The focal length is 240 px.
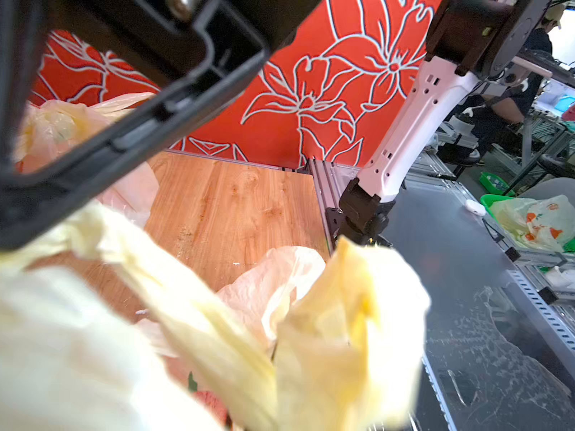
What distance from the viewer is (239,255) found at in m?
0.440

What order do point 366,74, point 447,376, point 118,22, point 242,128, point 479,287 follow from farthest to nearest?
point 242,128, point 366,74, point 479,287, point 447,376, point 118,22

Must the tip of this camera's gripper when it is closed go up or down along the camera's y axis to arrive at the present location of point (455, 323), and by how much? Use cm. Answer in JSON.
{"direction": "down", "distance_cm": 13.7}

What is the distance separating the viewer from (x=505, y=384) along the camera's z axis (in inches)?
15.04

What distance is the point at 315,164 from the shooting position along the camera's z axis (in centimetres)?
71.1

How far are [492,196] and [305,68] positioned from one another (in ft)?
3.074

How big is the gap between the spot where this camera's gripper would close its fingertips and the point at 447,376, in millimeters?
410

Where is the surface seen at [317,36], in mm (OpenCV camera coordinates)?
(67, -377, 529)

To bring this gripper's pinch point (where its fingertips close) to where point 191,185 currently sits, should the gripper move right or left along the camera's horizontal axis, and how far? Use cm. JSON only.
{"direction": "left", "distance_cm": 21.2}

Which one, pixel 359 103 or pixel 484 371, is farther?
pixel 359 103

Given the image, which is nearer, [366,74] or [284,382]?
[284,382]

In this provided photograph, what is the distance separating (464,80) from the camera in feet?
0.998

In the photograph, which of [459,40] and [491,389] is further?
[491,389]

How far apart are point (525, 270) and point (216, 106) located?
0.819 meters

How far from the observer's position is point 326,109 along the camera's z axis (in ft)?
2.083

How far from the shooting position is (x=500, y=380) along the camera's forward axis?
1.260 feet

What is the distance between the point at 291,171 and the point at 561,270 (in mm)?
738

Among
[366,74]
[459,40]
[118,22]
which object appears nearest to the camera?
[118,22]

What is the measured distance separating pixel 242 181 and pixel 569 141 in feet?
10.672

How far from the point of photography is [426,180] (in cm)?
80.9

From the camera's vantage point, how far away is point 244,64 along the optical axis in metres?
0.067

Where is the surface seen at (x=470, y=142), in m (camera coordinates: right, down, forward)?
(0.951, -0.359, 1.220)

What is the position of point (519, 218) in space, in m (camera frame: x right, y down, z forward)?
(0.853, 0.011, 0.864)

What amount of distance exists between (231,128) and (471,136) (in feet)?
4.087

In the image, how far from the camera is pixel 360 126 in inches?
26.52

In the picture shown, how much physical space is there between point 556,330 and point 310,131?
0.676m

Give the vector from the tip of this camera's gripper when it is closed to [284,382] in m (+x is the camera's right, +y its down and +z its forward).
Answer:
(-0.003, 0.000, -0.021)
